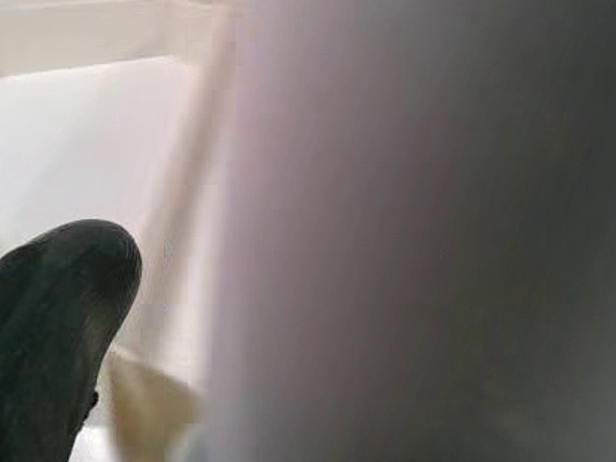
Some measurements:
Estimate how far from the lens the spot at (400, 216) is. Give it in millimetres.
Answer: From the viewpoint of this photo, the spot at (400, 216) is 68 millimetres away.
Tell me the distance from the viewpoint to the spot at (90, 292). Give it in millimetres.
Answer: The estimated depth of the spot at (90, 292) from the camera is 77 millimetres.
Looking at this photo, would you say the spot at (148, 40) is nearer to the camera than the spot at (343, 130)?
Answer: No
Find the depth of the spot at (349, 143). Give it in millimetres.
Answer: From where the picture was taken, the spot at (349, 143) is about 71 millimetres away.
What depth would a depth sensor at the camera report for the spot at (400, 58)? Give it in millimetres.
Answer: The spot at (400, 58) appears at a camera distance of 64 millimetres.
What's the distance to the spot at (416, 94) from the camera position? Give it in millimetres.
Answer: From the viewpoint of this photo, the spot at (416, 94) is 63 millimetres away.
